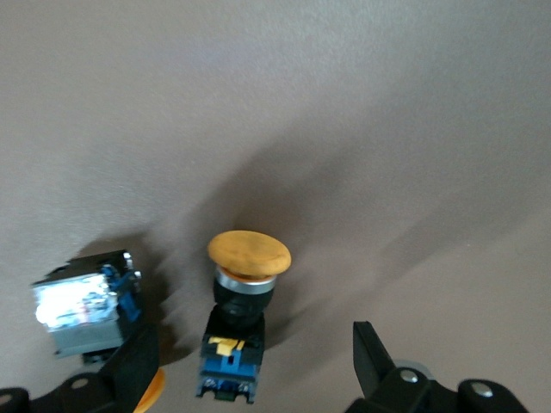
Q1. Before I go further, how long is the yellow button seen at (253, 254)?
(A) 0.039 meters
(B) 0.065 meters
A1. (A) 0.039 meters

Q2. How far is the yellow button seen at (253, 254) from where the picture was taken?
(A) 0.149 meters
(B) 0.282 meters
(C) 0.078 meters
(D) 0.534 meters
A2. (A) 0.149 meters

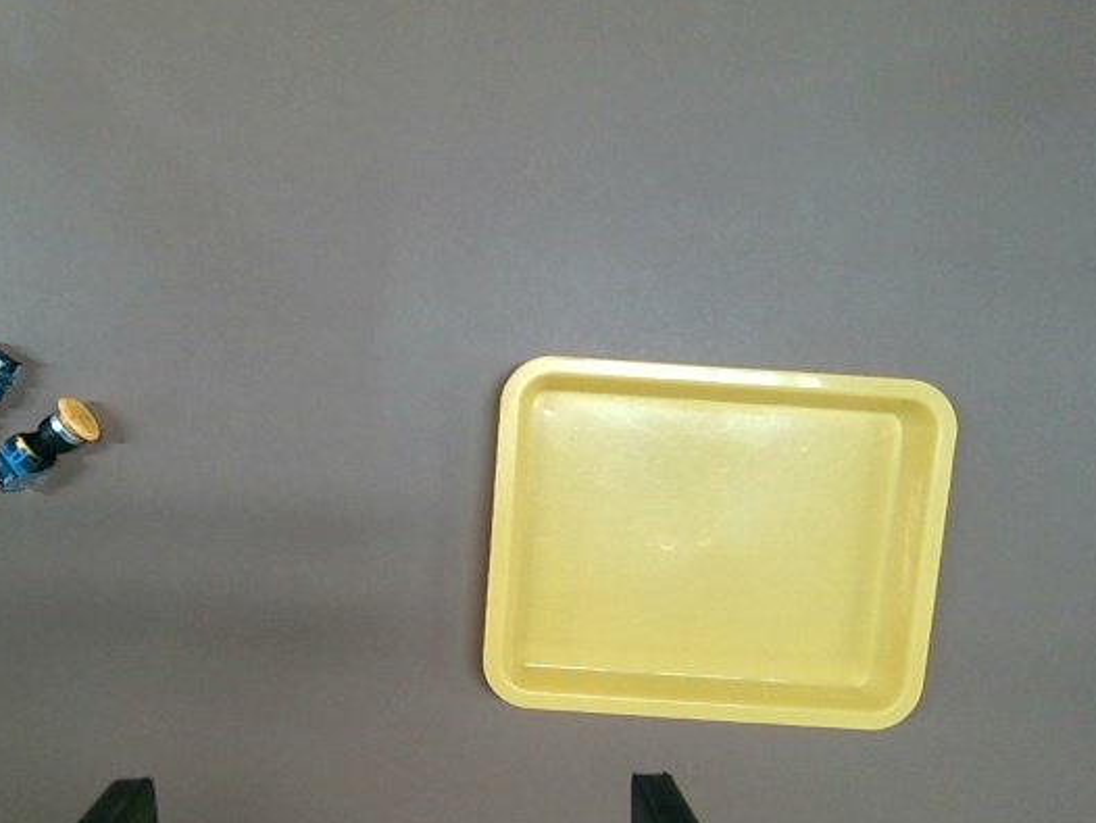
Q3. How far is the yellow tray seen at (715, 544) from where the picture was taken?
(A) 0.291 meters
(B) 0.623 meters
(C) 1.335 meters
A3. (B) 0.623 meters

